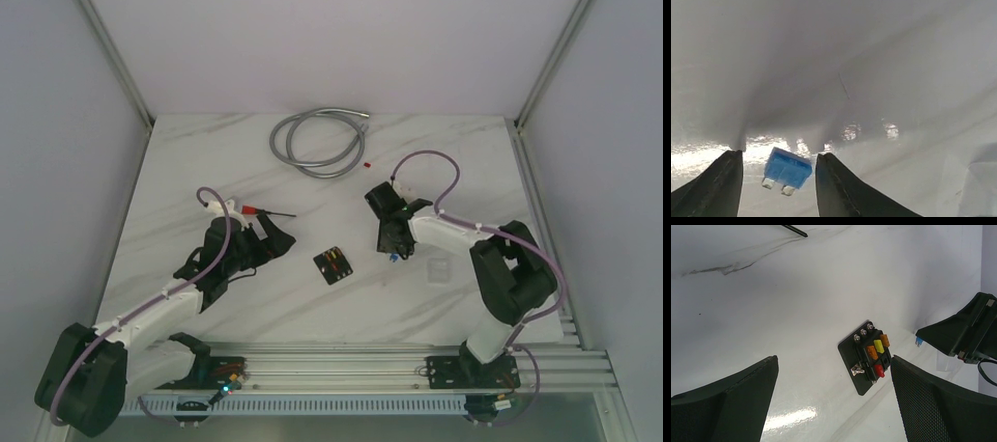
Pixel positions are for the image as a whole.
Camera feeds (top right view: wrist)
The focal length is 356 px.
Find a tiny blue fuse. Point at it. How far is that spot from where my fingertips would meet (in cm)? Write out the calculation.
Where the fingertips would meet: pixel (771, 160), depth ~ 14.9 cm
Tiny blue fuse: pixel (789, 167), depth ~ 16.0 cm
Ahead = object depth - fingertip depth = 16.0 - 14.9 = 1.1 cm
Right of the fingertips ~ 0.8 cm
Down from the fingertips ~ 0.5 cm
Straight-line distance = sqrt(ahead**2 + right**2 + down**2) = sqrt(1.1**2 + 0.8**2 + 0.5**2) = 1.4 cm
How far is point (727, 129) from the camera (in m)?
0.152
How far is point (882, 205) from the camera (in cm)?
8.8
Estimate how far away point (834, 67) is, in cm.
14.1
